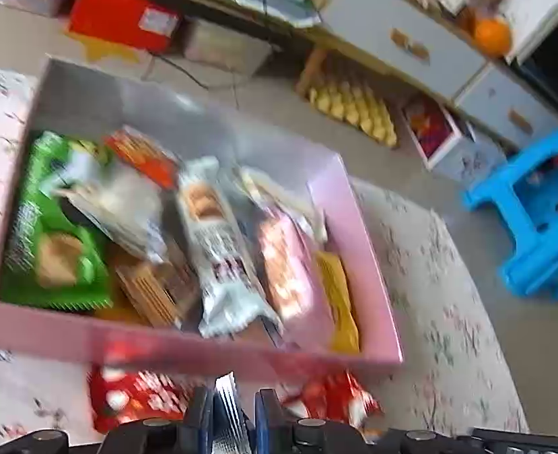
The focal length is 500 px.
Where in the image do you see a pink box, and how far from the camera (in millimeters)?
[170, 342], 225 millimeters

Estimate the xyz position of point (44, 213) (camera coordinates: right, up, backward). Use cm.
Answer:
(-11.1, 0.8, -22.1)

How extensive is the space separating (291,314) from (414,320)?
17.8cm

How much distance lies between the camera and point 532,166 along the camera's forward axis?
1293 mm

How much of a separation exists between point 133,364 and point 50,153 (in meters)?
0.120

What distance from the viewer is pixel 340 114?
1268 mm

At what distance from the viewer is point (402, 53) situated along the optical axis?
113.9 cm

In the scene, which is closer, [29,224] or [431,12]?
[29,224]

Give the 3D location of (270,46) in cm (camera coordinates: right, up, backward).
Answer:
(-1.4, 41.7, -110.5)

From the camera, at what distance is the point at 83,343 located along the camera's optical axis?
21.3cm

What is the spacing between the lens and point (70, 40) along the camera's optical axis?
3.020 feet

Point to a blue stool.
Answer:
(554, 211)

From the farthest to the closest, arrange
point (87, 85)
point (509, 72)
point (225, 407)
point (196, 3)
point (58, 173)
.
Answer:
1. point (509, 72)
2. point (196, 3)
3. point (87, 85)
4. point (58, 173)
5. point (225, 407)

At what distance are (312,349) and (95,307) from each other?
122 mm

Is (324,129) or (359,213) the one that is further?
(324,129)

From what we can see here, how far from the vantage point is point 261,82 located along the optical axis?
1183mm

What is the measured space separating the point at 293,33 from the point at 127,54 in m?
0.362

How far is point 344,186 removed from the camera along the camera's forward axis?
0.398 metres

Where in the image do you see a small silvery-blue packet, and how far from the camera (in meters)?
(227,413), 0.135 meters

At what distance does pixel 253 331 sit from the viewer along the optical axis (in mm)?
260
